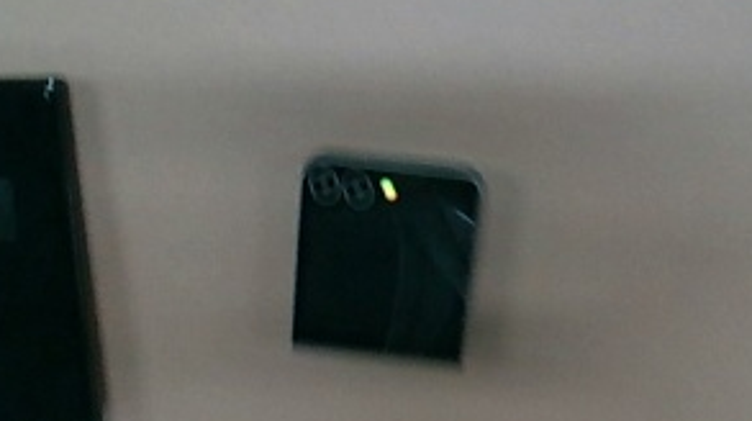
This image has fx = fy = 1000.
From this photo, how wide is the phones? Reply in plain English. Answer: Something like 0.069 m.
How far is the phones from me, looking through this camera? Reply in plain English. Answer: 0.395 m from the camera.
